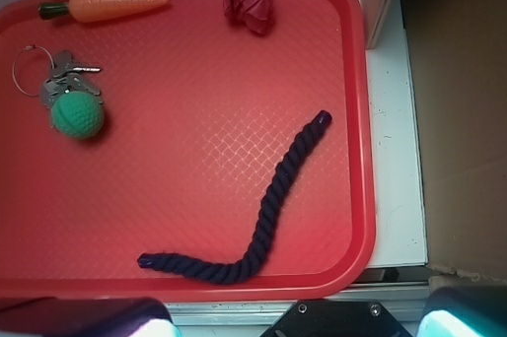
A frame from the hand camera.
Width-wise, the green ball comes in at 45 mm.
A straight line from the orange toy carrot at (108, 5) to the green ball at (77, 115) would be 125 mm long.
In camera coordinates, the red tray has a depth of 302 mm.
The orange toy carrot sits 312 mm from the camera.
